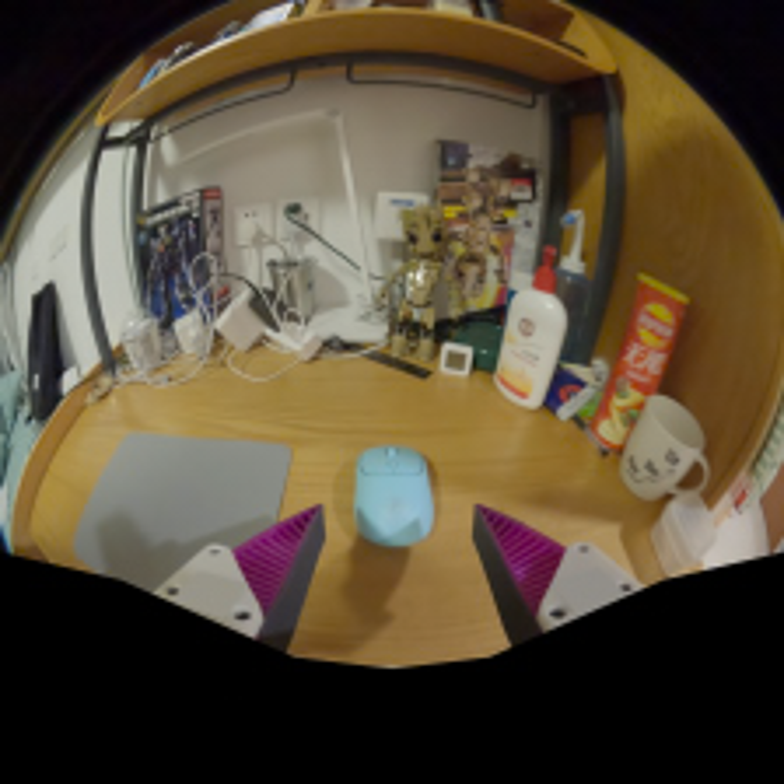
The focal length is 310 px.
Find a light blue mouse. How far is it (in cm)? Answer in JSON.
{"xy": [393, 502], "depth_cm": 22.7}
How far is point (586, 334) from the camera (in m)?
0.42
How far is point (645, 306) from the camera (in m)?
0.22
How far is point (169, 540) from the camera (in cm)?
19.5
